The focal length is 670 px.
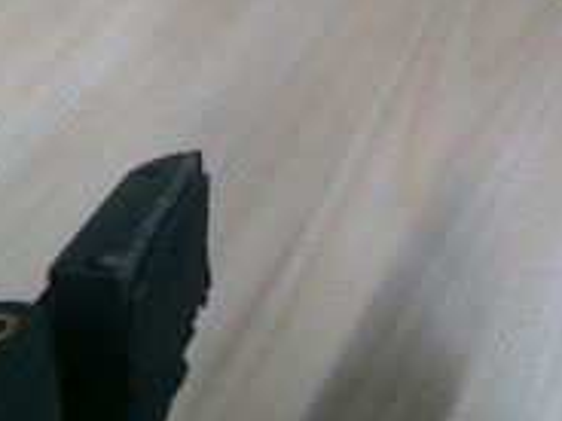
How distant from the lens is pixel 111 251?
0.240ft

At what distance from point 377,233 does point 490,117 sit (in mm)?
42

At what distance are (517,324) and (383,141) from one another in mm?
49

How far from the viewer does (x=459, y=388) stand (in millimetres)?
130

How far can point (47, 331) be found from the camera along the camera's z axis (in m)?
0.069

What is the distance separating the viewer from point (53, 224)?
136 mm

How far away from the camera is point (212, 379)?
12.7 centimetres

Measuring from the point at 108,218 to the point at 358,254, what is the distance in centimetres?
6.9

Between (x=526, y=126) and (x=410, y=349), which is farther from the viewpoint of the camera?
(x=526, y=126)

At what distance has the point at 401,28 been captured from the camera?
0.531 ft

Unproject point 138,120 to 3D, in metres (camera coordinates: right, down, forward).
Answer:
(-0.030, -0.020, 0.146)

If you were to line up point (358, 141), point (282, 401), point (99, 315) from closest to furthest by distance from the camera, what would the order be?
1. point (99, 315)
2. point (282, 401)
3. point (358, 141)

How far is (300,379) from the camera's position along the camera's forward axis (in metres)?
0.128

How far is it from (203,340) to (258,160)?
40 millimetres

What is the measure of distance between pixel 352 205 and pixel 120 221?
0.236 ft

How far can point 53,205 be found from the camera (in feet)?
0.450

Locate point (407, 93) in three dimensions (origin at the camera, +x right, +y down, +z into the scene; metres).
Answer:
(0.030, -0.028, 0.155)

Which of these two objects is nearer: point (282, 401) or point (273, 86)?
point (282, 401)

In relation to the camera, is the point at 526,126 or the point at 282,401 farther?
the point at 526,126

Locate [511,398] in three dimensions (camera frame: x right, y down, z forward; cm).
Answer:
(4.6, 3.7, 13.0)

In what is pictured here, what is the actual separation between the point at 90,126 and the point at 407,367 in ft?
0.272

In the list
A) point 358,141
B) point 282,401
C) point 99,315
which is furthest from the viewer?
point 358,141

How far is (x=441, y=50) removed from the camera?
0.526ft
